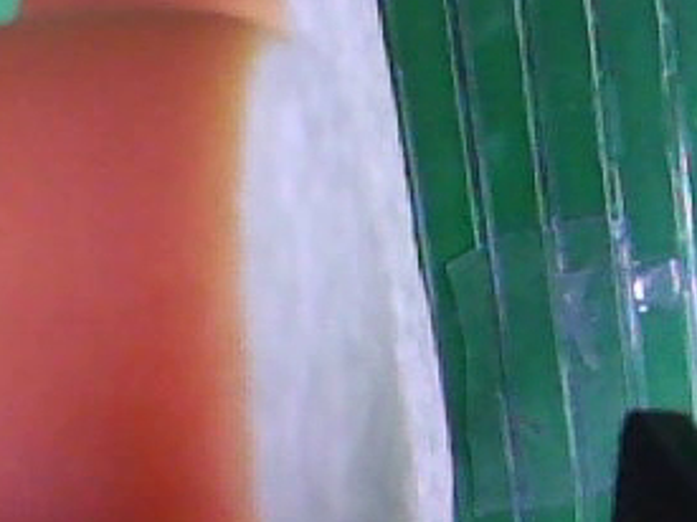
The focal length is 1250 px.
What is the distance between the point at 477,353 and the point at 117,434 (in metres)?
0.15

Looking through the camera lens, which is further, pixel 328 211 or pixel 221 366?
pixel 328 211

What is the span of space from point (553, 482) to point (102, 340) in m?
0.17

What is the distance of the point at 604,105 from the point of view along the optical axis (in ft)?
0.65

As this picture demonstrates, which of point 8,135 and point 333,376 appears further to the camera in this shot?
point 333,376

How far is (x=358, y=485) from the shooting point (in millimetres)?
98

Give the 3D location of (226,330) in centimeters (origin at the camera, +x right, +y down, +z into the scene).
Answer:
(-0.7, 0.4, 6.9)

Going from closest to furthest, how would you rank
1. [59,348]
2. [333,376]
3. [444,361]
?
1. [59,348]
2. [333,376]
3. [444,361]

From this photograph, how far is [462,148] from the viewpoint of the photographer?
0.20 m

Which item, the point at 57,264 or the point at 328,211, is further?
the point at 328,211

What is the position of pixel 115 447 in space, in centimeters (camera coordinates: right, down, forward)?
(-1.2, 1.0, 6.7)

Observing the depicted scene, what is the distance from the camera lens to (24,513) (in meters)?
0.07

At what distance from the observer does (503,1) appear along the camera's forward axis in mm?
193

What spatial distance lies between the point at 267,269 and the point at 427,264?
0.431ft

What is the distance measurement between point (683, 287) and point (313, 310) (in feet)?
0.44

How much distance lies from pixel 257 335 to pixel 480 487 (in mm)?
155

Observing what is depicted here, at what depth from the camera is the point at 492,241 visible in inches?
8.10

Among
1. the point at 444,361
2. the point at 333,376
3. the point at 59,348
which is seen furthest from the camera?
the point at 444,361

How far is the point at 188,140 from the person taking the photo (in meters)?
0.07

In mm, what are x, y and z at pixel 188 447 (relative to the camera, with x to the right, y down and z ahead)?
(-9, 10, 68)

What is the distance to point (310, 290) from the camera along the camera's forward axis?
87 millimetres

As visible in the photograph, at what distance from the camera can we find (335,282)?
0.10m
